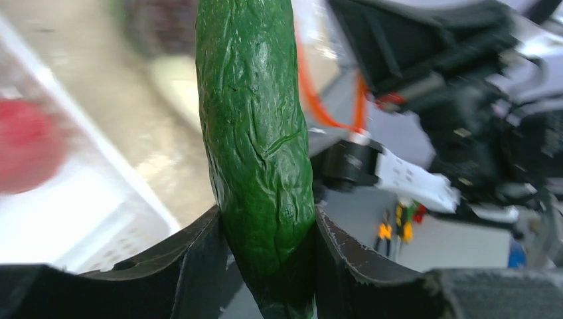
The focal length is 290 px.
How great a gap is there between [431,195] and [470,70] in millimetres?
310

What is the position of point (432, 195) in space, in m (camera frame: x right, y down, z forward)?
(0.242, 0.056, 0.468)

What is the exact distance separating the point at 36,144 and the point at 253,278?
19.4 cm

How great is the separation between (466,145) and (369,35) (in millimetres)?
124

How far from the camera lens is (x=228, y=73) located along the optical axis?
0.339 ft

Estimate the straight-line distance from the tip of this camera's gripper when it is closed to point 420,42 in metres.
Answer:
0.16

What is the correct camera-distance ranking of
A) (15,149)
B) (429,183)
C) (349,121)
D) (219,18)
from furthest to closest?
(349,121) → (429,183) → (15,149) → (219,18)

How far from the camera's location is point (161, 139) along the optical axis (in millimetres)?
339

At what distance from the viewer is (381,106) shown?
22.6 centimetres

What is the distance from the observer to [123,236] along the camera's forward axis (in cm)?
30.5

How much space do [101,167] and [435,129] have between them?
0.32 metres

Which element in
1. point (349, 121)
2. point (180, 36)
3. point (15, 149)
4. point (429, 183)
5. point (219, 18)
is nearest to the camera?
point (219, 18)

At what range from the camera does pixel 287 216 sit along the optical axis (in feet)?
0.35

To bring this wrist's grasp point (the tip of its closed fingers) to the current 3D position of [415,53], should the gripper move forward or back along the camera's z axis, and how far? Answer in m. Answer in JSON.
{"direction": "forward", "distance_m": 0.061}

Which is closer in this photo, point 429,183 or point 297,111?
point 297,111

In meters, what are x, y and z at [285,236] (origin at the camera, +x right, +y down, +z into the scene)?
(0.000, 0.029, 0.109)

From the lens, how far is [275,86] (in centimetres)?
10.7

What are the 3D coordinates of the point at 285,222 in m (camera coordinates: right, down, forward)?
(0.000, 0.023, 0.108)

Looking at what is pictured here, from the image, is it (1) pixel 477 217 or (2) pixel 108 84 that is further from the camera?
(1) pixel 477 217

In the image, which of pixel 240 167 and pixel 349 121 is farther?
pixel 349 121

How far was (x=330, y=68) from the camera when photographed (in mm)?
592

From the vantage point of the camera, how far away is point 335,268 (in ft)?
0.25

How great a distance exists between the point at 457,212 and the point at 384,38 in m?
0.40

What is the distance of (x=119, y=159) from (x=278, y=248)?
26.5cm

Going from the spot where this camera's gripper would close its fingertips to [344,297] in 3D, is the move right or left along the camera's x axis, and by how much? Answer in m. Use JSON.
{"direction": "right", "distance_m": 0.021}

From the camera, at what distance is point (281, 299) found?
11.4 centimetres

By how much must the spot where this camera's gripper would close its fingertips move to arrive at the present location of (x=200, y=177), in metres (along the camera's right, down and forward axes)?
(-0.105, -0.002, 0.231)
